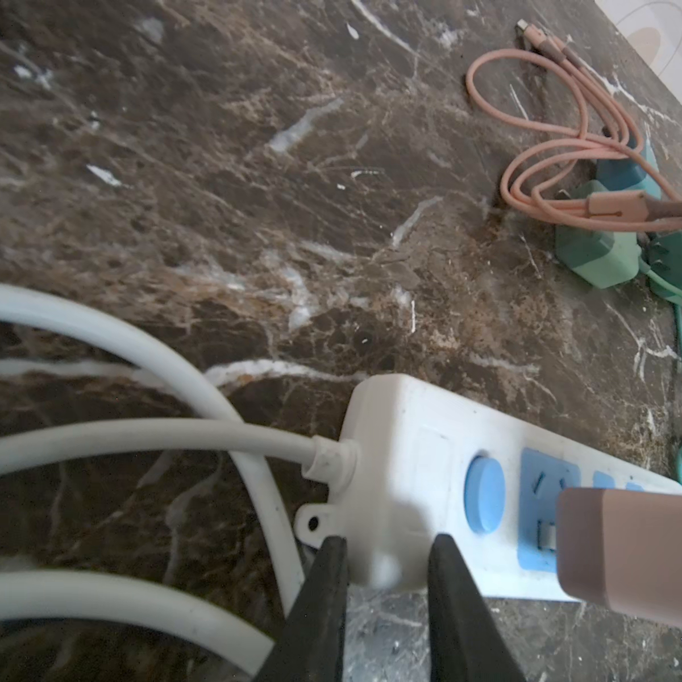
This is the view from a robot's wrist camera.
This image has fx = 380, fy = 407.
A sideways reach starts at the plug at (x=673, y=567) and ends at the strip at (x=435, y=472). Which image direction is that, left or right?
left
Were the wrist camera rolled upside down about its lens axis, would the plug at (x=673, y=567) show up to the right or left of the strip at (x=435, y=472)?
left
